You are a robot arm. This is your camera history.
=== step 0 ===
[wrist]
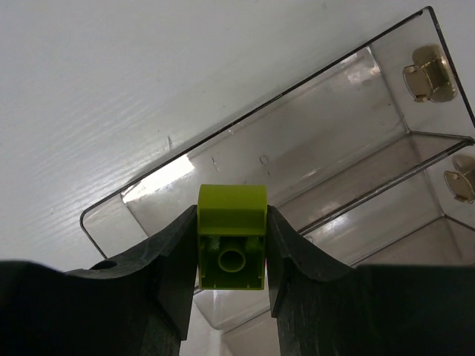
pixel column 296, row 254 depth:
8.5 cm
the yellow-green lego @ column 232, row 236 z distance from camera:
13.0 cm
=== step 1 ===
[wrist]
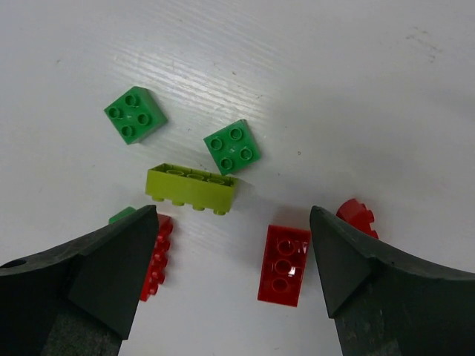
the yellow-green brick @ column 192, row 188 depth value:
20.7 cm
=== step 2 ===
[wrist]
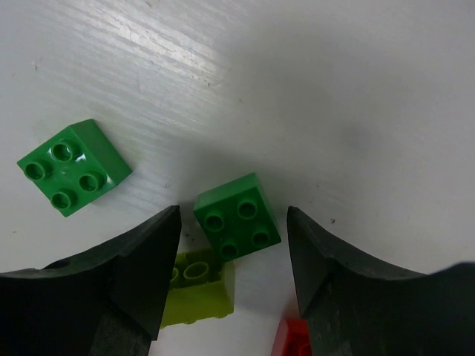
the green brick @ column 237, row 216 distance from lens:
13.0 cm
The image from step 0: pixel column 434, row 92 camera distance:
18.3 cm
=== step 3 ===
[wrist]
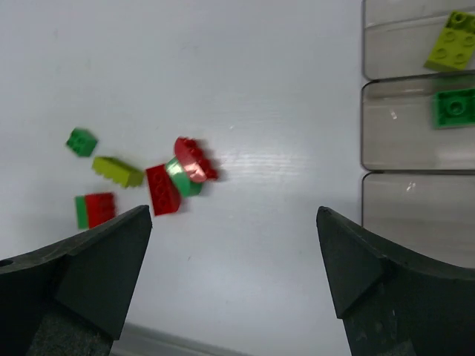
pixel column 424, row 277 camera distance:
6.1 cm
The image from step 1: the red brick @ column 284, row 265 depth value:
22.3 cm
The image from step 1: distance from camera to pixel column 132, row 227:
11.8 cm
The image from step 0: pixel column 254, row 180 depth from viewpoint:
23.0 cm
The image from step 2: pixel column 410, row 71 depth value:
12.8 cm
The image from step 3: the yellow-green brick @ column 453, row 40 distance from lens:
26.2 cm
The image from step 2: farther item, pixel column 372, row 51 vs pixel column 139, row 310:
pixel column 372, row 51
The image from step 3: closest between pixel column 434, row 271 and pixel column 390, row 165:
pixel column 434, row 271
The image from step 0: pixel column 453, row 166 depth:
20.1 cm
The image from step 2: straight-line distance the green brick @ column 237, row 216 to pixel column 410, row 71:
10.0 cm
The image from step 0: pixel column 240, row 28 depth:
20.6 cm
